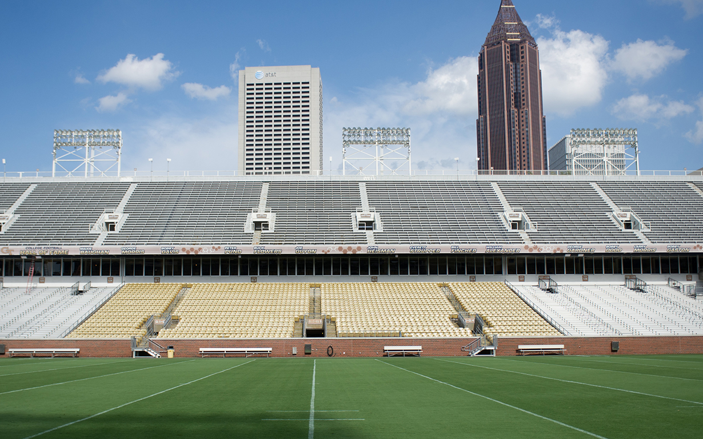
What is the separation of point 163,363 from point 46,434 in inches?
741

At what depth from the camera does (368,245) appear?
149 ft

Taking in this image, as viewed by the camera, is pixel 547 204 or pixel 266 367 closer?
pixel 266 367

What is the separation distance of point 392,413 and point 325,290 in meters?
32.9

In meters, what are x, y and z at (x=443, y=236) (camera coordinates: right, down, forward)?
(8.03, 1.49, 47.68)

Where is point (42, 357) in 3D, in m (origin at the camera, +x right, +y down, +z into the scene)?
(-19.94, 8.91, 33.28)

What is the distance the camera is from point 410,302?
42254 millimetres

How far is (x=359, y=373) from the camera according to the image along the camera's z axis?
21.7 m

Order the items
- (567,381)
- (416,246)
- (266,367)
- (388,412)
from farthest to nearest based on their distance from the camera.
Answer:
(416,246) → (266,367) → (567,381) → (388,412)

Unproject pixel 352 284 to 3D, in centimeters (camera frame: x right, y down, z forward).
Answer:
(8, 562, 4610)

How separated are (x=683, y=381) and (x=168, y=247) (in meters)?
37.3

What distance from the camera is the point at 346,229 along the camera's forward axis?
160ft

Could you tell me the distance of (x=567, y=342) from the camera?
118 ft

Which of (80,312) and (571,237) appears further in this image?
(571,237)

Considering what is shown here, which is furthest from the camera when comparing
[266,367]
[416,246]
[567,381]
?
[416,246]

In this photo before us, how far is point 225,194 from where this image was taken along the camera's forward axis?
178 ft

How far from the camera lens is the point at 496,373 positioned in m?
21.6

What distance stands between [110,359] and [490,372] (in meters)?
22.3

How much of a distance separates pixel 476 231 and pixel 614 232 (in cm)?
1208

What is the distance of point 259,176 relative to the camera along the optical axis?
58472 mm

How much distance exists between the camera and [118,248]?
44.1 metres

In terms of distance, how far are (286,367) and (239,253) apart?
20.5 metres

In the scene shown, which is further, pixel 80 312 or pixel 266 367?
pixel 80 312
